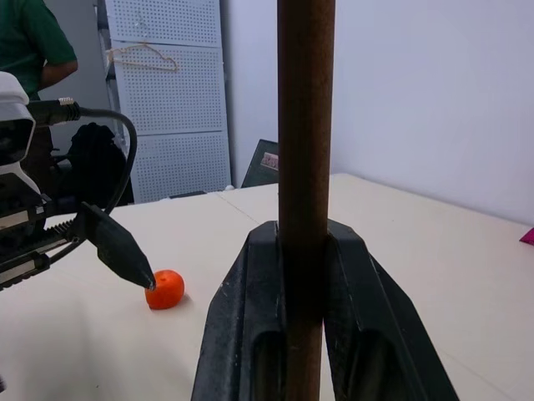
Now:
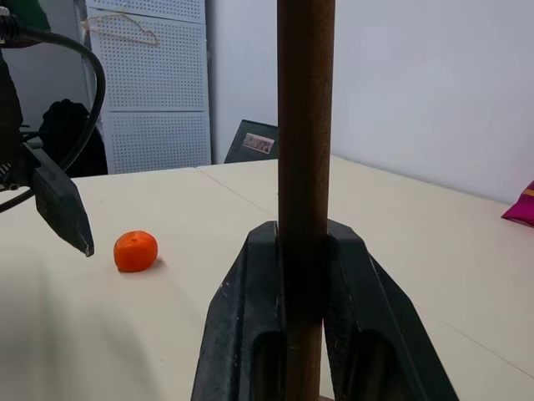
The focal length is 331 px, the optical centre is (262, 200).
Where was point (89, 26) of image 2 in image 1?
[114, 57]
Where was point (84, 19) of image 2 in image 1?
[108, 49]
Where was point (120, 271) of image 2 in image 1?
[151, 308]
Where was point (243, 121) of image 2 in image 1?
[260, 141]
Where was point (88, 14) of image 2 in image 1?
[113, 46]
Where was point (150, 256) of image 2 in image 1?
[178, 292]
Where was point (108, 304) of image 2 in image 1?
[143, 343]
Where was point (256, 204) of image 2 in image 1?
hidden
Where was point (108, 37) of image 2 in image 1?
[130, 66]
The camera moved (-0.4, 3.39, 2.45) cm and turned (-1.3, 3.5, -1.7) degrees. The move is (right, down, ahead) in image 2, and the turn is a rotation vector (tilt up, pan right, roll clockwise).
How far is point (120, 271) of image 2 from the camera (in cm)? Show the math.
In image 1: (151, 308)
Lens distortion: small
Without the rotation = (151, 308) rotated by (1.3, -3.5, 1.7) degrees = (126, 298)
Parallax in y = 298 − 271 = 27 px
Pixels from centre = 298 − 200 = 98 px
Depth = (focal length × move down − pixels from centre × move ahead) ÷ parallax = (331 × 3.39 − 98 × 2.45) ÷ 27 = (1122.09 − 240.1) ÷ 27 = 881.99 ÷ 27 = 32.7 cm
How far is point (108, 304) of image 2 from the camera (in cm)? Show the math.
In image 1: (143, 343)
Lens distortion: small
Without the rotation = (143, 343) rotated by (1.3, -3.5, 1.7) degrees = (117, 334)
Parallax in y = 334 − 304 = 30 px
Pixels from centre = 334 − 200 = 134 px
Depth = (focal length × move down − pixels from centre × move ahead) ÷ parallax = (331 × 3.39 − 134 × 2.45) ÷ 30 = (1122.09 − 328.3) ÷ 30 = 793.79 ÷ 30 = 26.5 cm
